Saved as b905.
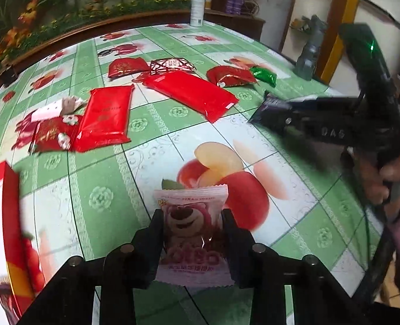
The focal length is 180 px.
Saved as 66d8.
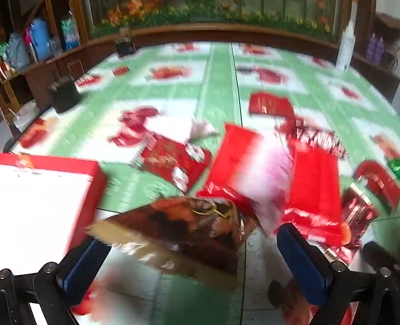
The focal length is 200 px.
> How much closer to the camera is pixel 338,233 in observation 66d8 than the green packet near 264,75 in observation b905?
14.7 cm
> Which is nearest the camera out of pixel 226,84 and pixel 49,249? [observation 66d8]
pixel 49,249
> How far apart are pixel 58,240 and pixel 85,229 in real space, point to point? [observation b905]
approx. 2.9 cm
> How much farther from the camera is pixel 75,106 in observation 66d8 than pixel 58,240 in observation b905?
20.2 cm
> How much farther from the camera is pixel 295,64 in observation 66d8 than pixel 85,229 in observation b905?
31.7 cm
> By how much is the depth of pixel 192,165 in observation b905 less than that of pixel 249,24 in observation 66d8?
83.7 cm
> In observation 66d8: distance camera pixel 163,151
approx. 17.5 cm
